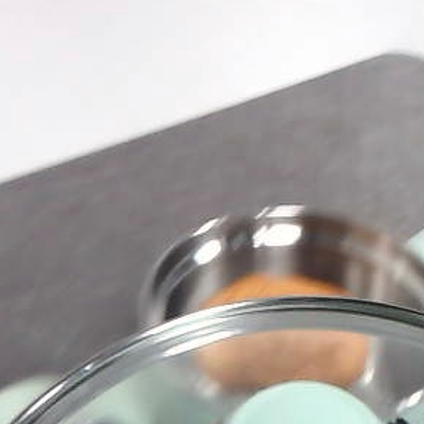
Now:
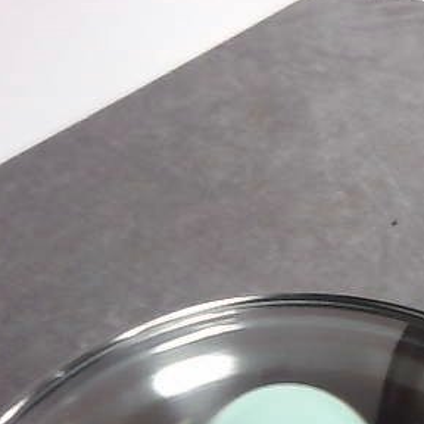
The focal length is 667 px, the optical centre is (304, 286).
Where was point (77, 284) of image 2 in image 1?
[185, 216]
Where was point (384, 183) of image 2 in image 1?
[401, 194]
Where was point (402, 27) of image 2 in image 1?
out of view
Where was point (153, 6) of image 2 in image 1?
[264, 45]
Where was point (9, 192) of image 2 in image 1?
[145, 152]
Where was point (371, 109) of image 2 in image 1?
[405, 145]
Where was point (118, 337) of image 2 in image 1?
moved
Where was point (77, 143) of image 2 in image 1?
[193, 130]
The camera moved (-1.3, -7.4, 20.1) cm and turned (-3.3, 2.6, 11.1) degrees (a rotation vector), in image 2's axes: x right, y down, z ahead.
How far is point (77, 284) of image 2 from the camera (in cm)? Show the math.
Match in image 1: (185, 216)
Lens distortion: small
Without the rotation = (185, 216) rotated by (3.3, -2.6, -11.1) degrees = (138, 204)
Shift in y = 204 - 284 = -80 px
Pixels from centre = 204 - 286 = -82 px
Depth = (focal length * move down - pixels from centre * move ahead) / shift = (667 * (-7.4) - (-82) * 20.1) / (-80) = (-4935.8 - (-1648.2)) / (-80) = -3287.6 / (-80) = 41.1 cm
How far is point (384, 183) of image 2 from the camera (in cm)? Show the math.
Match in image 1: (401, 194)
Lens distortion: small
Without the rotation = (401, 194) rotated by (3.3, -2.6, -11.1) degrees = (348, 141)
Shift in y = 141 - 183 = -42 px
Pixels from centre = 141 - 286 = -145 px
Depth = (focal length * move down - pixels from centre * move ahead) / shift = (667 * (-7.4) - (-145) * 20.1) / (-42) = (-4935.8 - (-2914.5)) / (-42) = -2021.3 / (-42) = 48.1 cm
